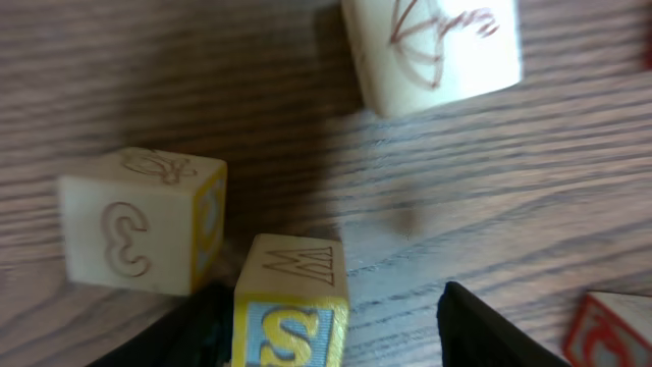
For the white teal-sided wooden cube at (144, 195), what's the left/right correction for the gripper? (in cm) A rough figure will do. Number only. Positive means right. -4
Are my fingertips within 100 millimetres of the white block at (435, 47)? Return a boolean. true
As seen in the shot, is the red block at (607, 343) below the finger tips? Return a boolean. true
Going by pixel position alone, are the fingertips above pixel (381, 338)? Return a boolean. true
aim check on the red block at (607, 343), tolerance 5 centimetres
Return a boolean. false
